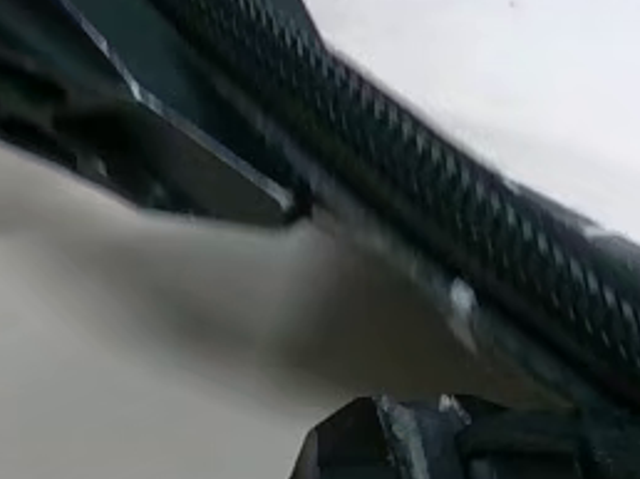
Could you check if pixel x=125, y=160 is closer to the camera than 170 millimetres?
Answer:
Yep
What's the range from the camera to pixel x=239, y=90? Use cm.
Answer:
10.3 centimetres
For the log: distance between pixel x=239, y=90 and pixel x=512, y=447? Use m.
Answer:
0.049 metres
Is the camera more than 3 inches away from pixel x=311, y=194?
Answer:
Yep
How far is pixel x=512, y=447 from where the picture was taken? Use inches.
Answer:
2.9 inches
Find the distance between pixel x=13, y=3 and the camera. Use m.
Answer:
0.104 metres
